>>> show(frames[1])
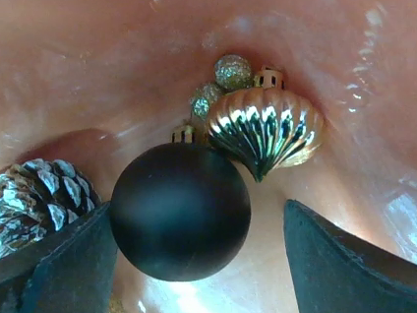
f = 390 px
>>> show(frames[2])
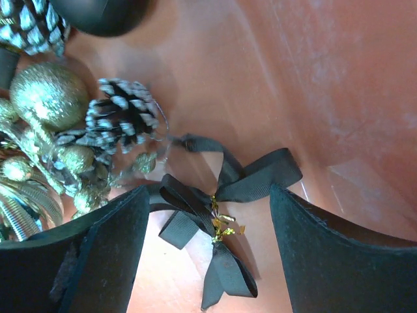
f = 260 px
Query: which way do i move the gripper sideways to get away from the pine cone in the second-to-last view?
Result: right
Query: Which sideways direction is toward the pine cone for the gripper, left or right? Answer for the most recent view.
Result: left
